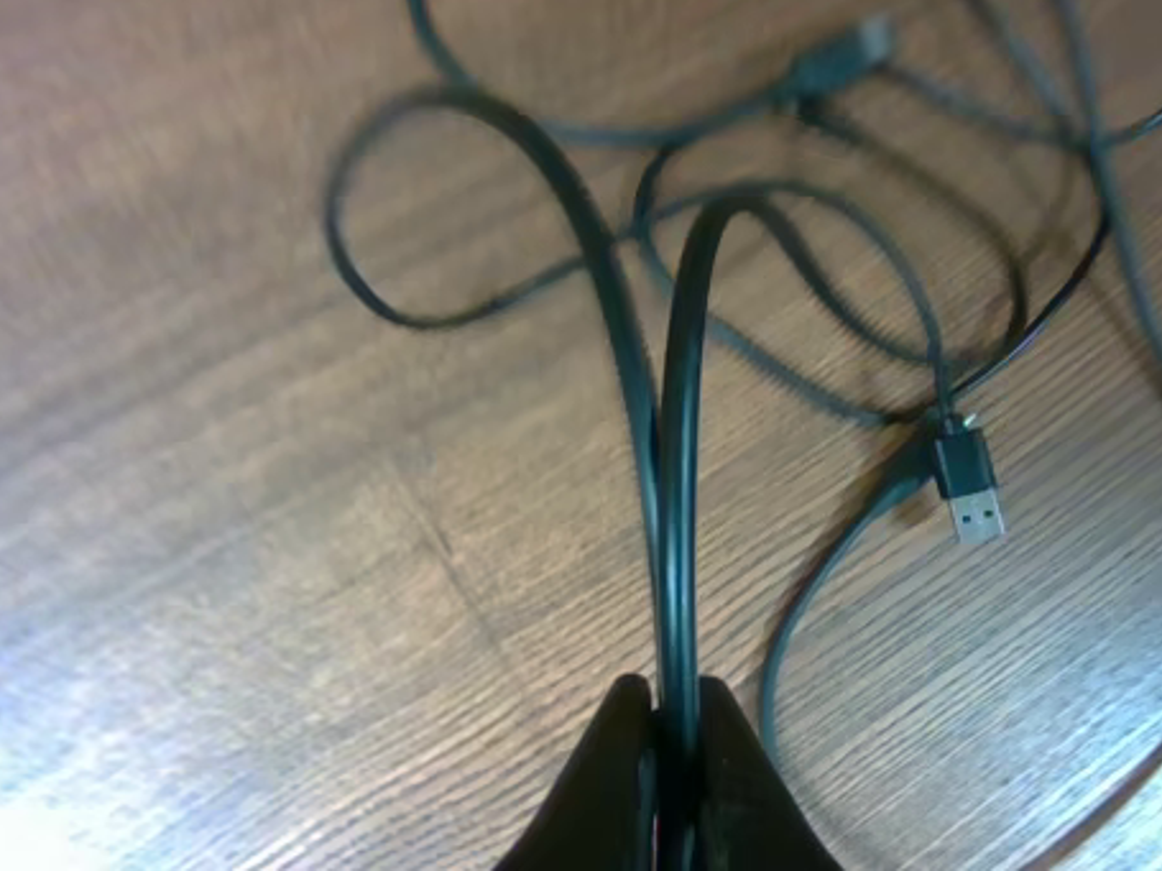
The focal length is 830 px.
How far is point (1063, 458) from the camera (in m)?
0.25
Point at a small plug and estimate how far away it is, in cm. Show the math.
Location: (964, 466)
Edges: (948, 419), (982, 539)
Span in pixels = sqrt((982 - 948)**2 + (539 - 419)**2) = 125 px
Real span ~ 3.5 cm
Distance = focal length * real span / span in pixels = 830 * 3.5 / 125 = 23.2 cm
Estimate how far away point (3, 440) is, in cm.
20.6
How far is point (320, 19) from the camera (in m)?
0.24
